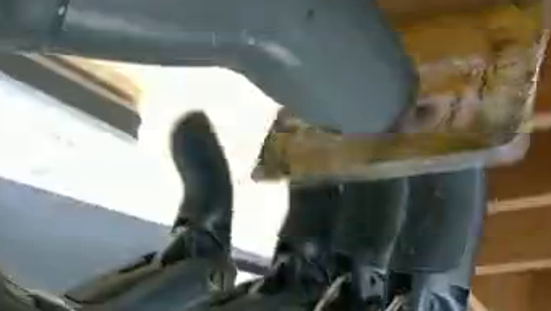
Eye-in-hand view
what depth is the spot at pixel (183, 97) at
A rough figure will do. ~37 centimetres
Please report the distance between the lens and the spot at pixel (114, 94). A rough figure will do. ~37 centimetres
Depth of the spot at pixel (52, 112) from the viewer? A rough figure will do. ~34 centimetres
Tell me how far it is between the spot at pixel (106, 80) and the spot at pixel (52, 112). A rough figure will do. ~3 centimetres
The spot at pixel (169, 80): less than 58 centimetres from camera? yes
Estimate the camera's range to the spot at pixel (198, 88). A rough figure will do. ~36 centimetres
